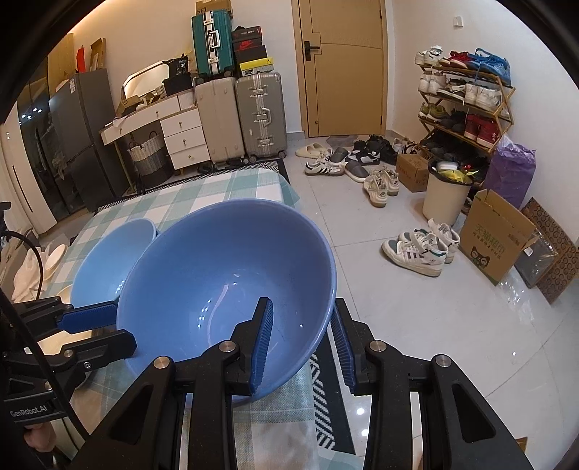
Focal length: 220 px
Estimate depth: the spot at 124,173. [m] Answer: 1.8 m
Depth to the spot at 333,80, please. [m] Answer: 1.9 m
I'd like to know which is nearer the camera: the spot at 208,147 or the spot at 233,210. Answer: the spot at 233,210
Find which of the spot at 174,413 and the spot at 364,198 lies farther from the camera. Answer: the spot at 364,198
